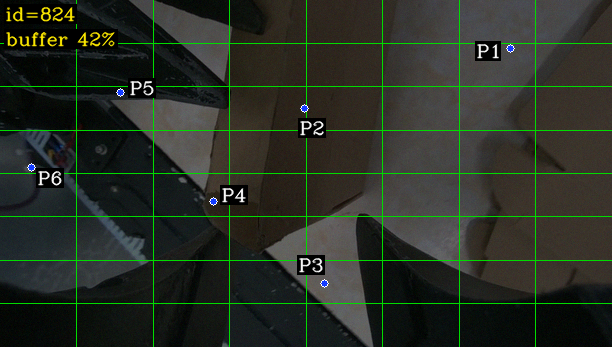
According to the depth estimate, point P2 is 122 millimetres from the camera.
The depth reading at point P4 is 160 millimetres.
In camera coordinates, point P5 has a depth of 139 millimetres.
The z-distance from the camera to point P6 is 452 millimetres.
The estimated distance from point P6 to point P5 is 444 millimetres.
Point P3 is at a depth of 348 millimetres.
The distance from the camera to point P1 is 295 millimetres.
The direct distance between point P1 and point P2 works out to 275 millimetres.
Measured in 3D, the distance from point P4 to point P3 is 227 millimetres.
